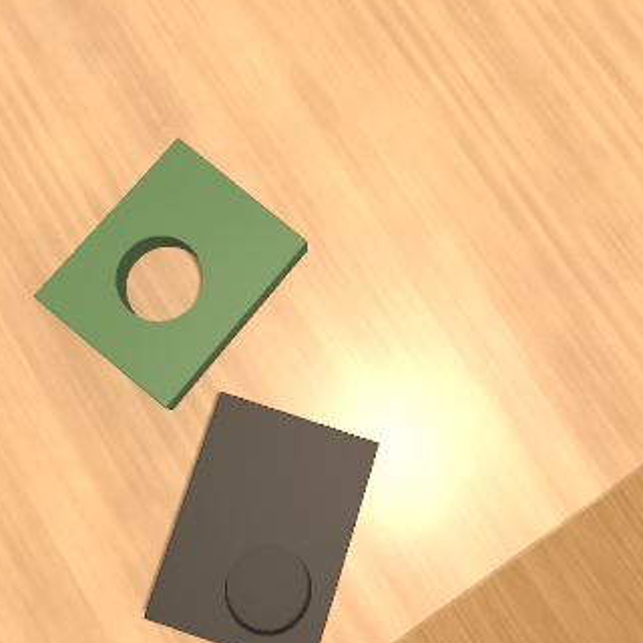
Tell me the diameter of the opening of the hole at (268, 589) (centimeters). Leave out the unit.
3.0

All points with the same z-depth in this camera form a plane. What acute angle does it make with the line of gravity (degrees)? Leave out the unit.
82

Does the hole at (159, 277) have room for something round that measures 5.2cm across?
no

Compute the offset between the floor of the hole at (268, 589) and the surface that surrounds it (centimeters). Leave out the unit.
0.8

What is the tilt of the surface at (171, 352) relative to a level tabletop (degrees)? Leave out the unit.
0

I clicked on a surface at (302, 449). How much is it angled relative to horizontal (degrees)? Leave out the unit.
0

